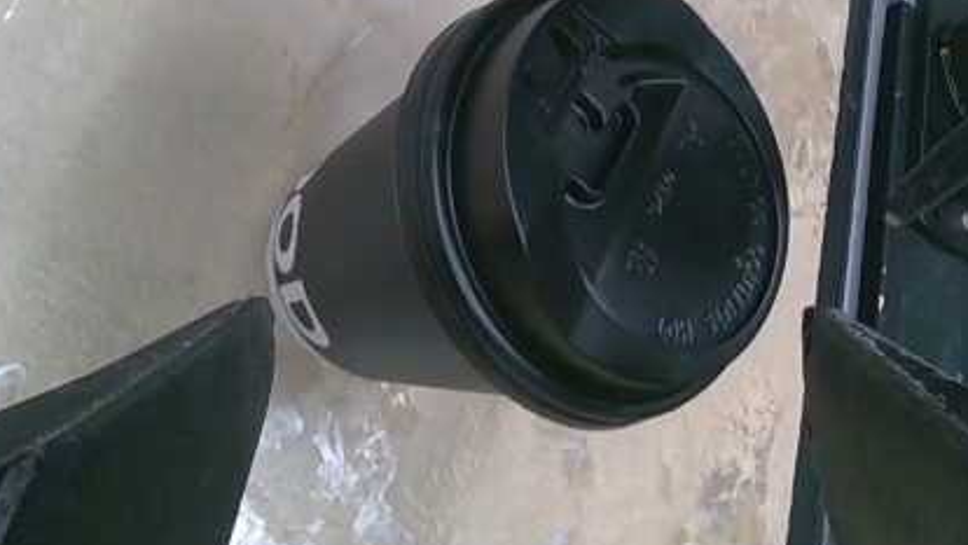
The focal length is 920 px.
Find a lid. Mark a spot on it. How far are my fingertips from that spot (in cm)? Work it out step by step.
Where the fingertips would meet: at (532, 326), depth ≈ 14.8 cm
Lid: at (623, 185), depth ≈ 17.1 cm
Ahead = object depth - fingertip depth = 17.1 - 14.8 = 2.3 cm
Right of the fingertips ≈ 1.6 cm
Down from the fingertips ≈ -2.3 cm
Distance = sqrt(ahead^2 + right^2 + down^2) = sqrt(2.3^2 + 1.6^2 + (-2.3)^2) = 3.6 cm
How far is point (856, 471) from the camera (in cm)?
11.7
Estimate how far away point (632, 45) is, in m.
0.18
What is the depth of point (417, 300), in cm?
16.8
